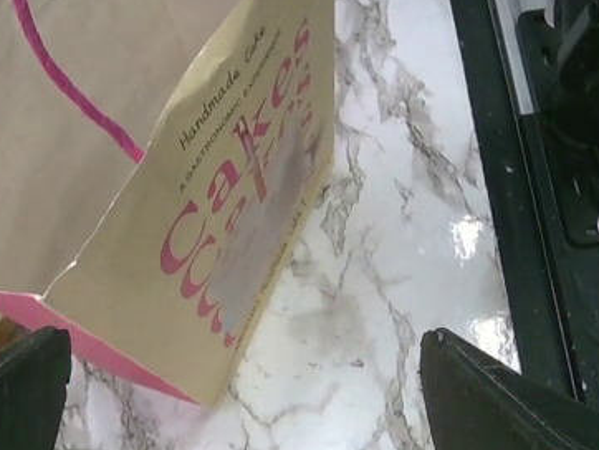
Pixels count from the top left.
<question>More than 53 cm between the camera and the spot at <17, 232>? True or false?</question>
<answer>false</answer>
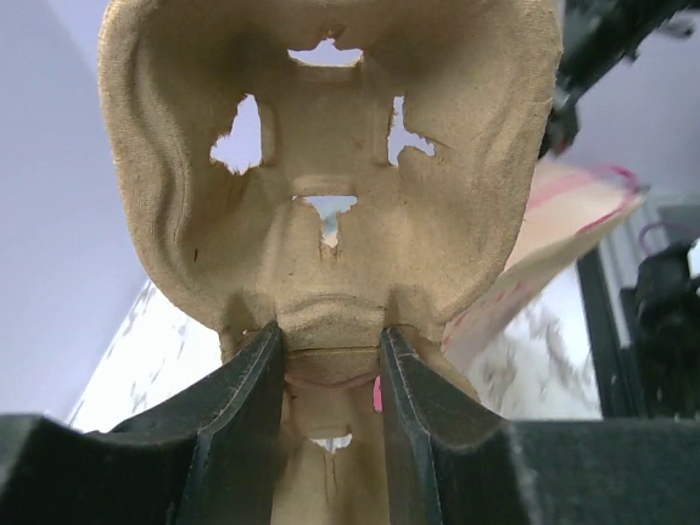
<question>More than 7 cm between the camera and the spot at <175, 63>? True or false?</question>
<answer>true</answer>
